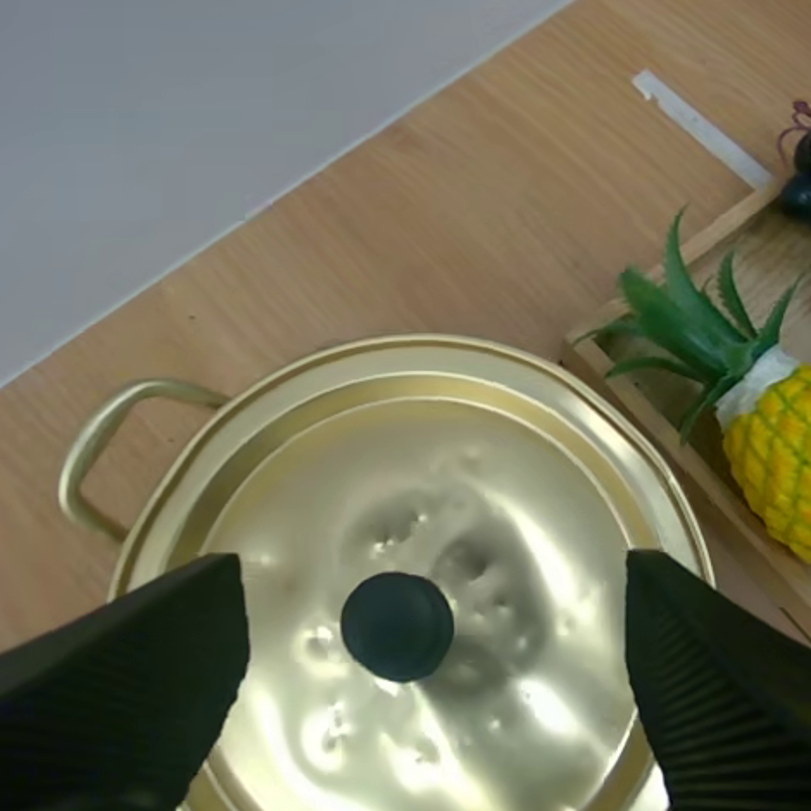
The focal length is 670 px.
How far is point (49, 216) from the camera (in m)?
0.32
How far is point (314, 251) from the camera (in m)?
0.30
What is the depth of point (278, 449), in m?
0.20
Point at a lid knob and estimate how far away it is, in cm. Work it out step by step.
Pixel: (396, 616)
Edges: (361, 663), (437, 587)
Span in the image = √((437 - 361)² + (663 - 587)²) = 107 px
Actual span ≈ 2.5 cm
Distance = focal length · actual span / span in the image = 670 · 2.5 / 107 = 15.7 cm
